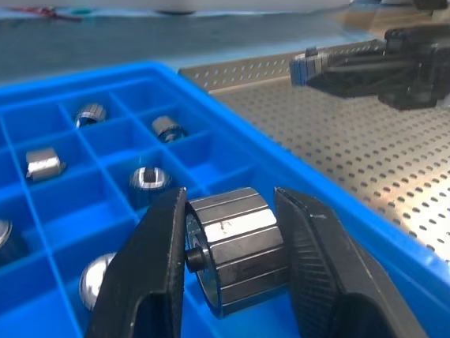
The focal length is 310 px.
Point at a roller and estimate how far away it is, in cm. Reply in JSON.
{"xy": [238, 247], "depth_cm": 8.2}
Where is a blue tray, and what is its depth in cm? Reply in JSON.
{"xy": [205, 96], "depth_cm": 27.7}
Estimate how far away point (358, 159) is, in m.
0.319
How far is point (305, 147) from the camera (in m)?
0.326
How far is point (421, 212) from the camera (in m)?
0.260
